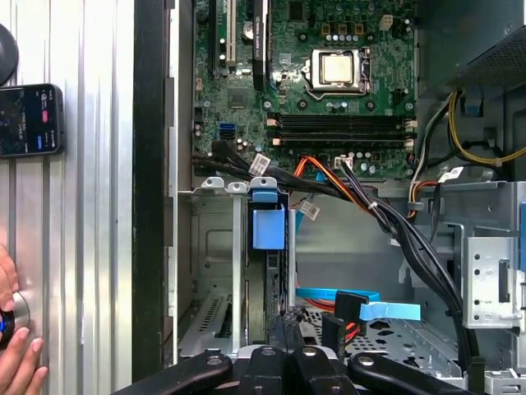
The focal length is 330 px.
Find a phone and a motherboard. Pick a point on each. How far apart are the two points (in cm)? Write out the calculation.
Phone: at (31, 109), depth ≈ 36.3 cm
Motherboard: at (300, 78), depth ≈ 36.1 cm
Difference across the image ≈ 30.4 cm
Depth difference = 36.3 - 36.1 = 0.2 cm
Straight-line distance = sqrt(difference across the image^2 + depth difference^2) = sqrt(30.4^2 + 0.2^2) = 30.4 cm
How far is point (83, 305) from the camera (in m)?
0.378
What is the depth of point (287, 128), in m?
0.352
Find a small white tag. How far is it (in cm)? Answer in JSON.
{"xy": [261, 162], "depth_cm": 28.7}
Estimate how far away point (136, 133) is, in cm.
20.1
